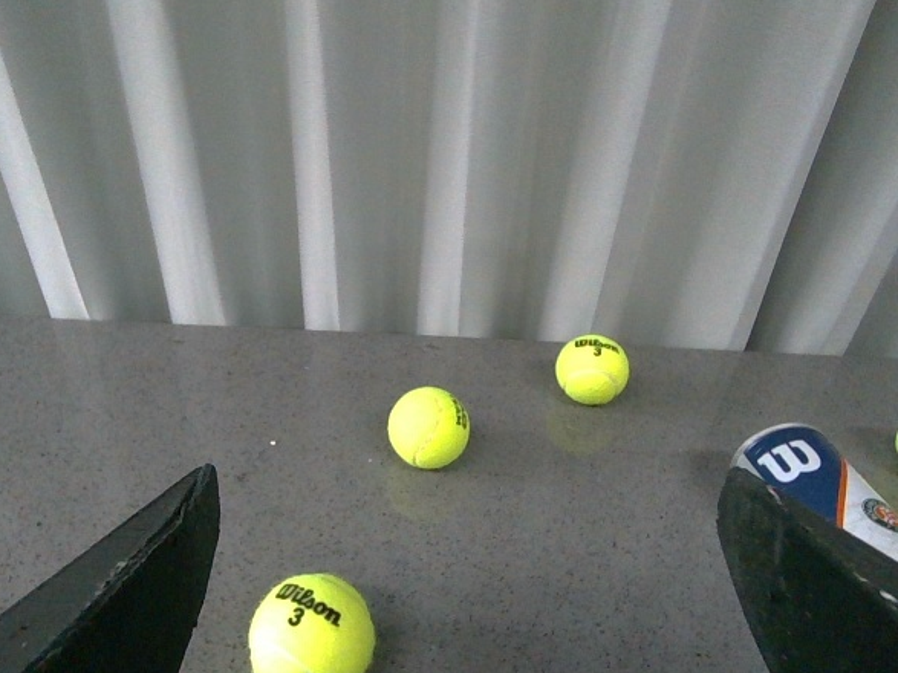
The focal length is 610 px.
**Question:** Give the horizontal offset in the image from the fingertips to the Wilson ball at (311, 630). Answer in millimetres. Digits only. Use signs: + is left.
**Answer:** 58

**Question:** How far to go forward till I'm level with the Wilson ball at (311, 630) (millimetres)? Digits only.
**Answer:** 125

**Question:** how much distance between gripper fingers and the yellow ball at (427, 419)
Answer in millimetres. Digits only.
**Answer:** 381

**Question:** by how far is the Wilson ball at (311, 630) above or below the gripper axis in the wrist cam image
Answer in millimetres. Digits only. Positive means up.
**Answer:** -206

